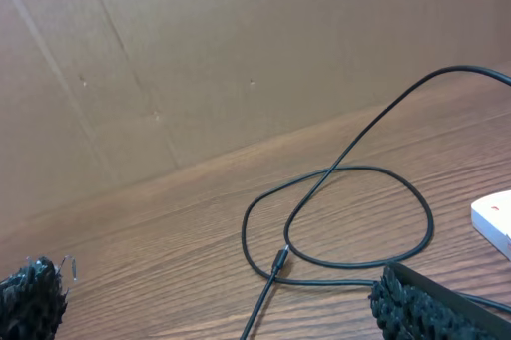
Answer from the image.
- If we only count the gripper's forward direction, how far is the white adapter from the fingertips? Roughly is fine.
- 15 centimetres
- Which way is the white adapter from the gripper, left or right?
- right
